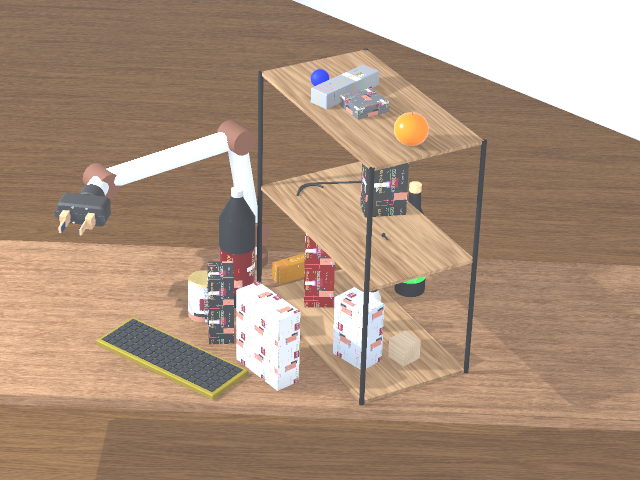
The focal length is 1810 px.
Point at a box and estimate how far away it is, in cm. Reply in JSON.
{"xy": [352, 328], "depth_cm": 419.0}
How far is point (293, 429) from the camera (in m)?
5.492
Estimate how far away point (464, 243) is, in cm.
645.3
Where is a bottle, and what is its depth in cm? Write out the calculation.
Position in the image: (238, 239)
Opposite edges: (219, 247), (254, 247)
Size in the image = 254 - 219 = 35 px
Actual size ≈ 8.4 cm
Depth = focal length × actual size / size in the image = 1810 × 8.4 / 35 = 434.4 cm
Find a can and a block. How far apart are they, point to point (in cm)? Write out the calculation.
Can: pixel (198, 296), depth ≈ 434.8 cm
Block: pixel (404, 348), depth ≈ 421.4 cm
Offset in the image plane ≈ 50.2 cm
Depth offset = 434.8 - 421.4 = 13.4 cm
Total distance = √(offset in the image plane² + depth offset²) = √(50.2² + 13.4²) = 52.0 cm
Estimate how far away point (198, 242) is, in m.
6.415
